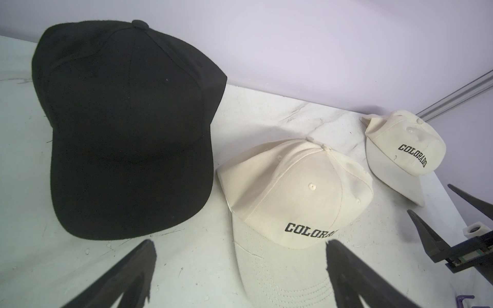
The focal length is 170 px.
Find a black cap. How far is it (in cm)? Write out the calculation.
Position in the image: (131, 90)
Endpoints: (123, 22), (146, 234)
Span in the image = sqrt((146 - 123)^2 + (234 - 22)^2) = 213 px
True span: about 21.5 cm
Depth = focal length * true span / span in the image = 170 * 21.5 / 213 = 17.2 cm
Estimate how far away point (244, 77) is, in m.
0.40
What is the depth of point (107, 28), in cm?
17.9
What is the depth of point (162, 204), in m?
0.20
